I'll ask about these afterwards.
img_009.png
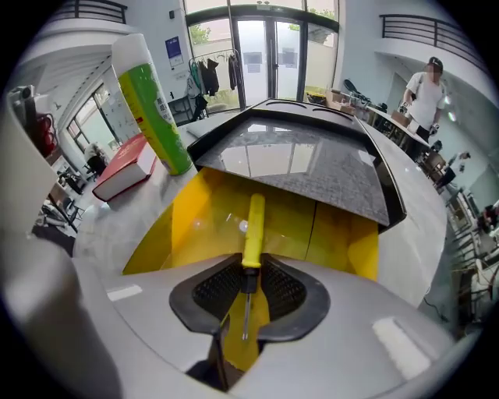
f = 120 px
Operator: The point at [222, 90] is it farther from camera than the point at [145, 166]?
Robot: Yes.
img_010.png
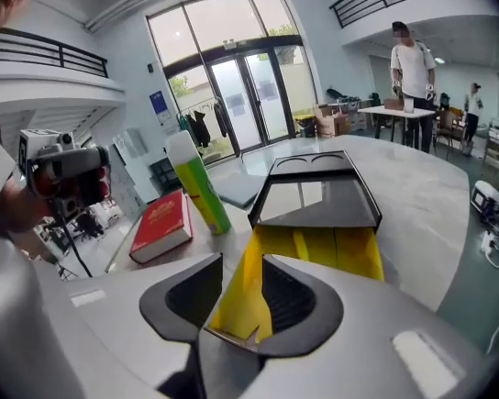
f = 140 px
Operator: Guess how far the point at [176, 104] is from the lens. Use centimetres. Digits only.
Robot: 244.4
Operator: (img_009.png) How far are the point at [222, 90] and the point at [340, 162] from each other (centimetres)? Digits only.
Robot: 340.5
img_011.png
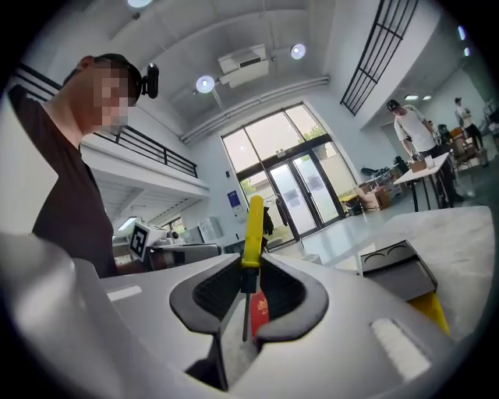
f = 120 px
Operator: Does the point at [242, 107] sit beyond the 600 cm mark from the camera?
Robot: No.
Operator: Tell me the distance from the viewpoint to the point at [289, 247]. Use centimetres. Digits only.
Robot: 307.2
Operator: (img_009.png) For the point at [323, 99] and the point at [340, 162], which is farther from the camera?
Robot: point at [323, 99]
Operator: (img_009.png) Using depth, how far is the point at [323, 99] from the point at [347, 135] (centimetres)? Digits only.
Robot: 355.9
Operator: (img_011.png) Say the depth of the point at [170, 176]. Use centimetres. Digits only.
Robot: 223.3
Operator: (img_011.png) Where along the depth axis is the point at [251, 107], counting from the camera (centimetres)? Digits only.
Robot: 354.7
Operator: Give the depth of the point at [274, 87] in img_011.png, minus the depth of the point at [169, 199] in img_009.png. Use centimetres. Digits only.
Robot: 328.8
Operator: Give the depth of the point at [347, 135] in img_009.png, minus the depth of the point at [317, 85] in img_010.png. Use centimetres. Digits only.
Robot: -251.4
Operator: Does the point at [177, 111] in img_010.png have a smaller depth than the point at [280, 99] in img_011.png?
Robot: Yes.
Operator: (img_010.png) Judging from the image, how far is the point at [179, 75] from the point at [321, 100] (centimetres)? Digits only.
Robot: 351.5
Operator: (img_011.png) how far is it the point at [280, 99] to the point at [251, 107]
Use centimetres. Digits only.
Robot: 114.1
